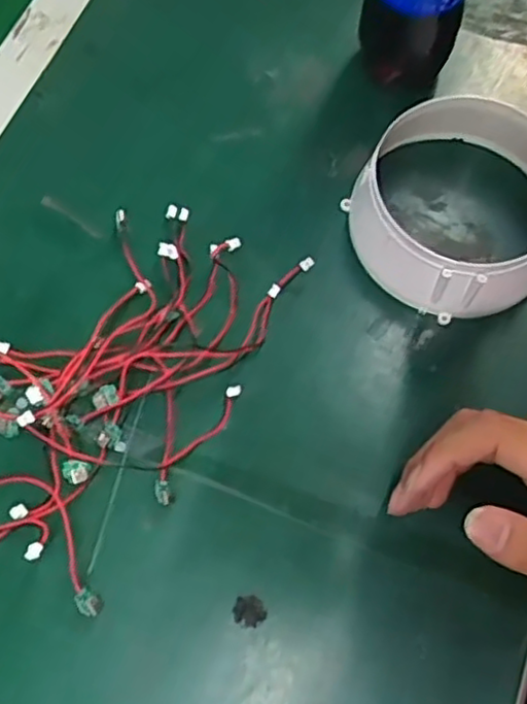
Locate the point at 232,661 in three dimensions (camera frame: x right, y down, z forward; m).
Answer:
(-0.015, 0.150, 0.353)

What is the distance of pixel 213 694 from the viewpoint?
1.143ft

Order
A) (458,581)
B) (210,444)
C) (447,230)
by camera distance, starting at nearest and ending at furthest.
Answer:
1. (458,581)
2. (210,444)
3. (447,230)

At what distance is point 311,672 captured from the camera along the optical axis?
35.4 cm

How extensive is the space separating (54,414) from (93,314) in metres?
0.070

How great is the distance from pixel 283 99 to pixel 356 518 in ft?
0.924

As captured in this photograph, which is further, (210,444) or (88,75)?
(88,75)

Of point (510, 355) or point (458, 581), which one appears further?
point (510, 355)

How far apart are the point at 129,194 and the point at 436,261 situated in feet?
0.644

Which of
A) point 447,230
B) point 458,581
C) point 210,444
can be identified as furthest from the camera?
point 447,230

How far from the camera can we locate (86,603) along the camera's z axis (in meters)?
0.357

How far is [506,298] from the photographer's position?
0.396 metres

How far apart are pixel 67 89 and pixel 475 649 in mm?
409

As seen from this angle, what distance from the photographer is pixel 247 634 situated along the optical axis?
357 mm

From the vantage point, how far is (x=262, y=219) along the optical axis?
439 millimetres

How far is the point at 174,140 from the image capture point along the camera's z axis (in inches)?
18.35

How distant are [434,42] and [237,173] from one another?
14.8 centimetres

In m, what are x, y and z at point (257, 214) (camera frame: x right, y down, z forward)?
(-0.003, -0.085, 0.441)

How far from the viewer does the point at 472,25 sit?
0.488 m

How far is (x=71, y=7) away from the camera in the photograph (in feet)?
1.654

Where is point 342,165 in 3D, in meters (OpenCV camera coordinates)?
(0.051, -0.121, 0.458)

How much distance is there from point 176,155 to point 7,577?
268 millimetres

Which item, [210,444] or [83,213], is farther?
[83,213]
